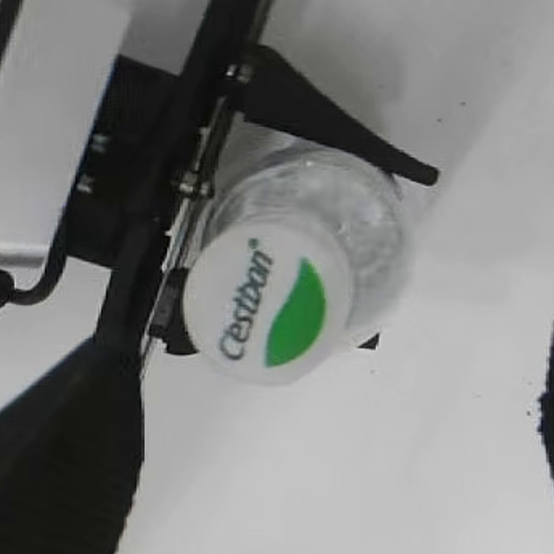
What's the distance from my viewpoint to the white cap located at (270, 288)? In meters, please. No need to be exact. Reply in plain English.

From where the picture was taken, the white cap located at (270, 288) is about 0.14 m away.

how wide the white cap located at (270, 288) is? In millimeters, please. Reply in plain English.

The width of the white cap located at (270, 288) is 31 mm.

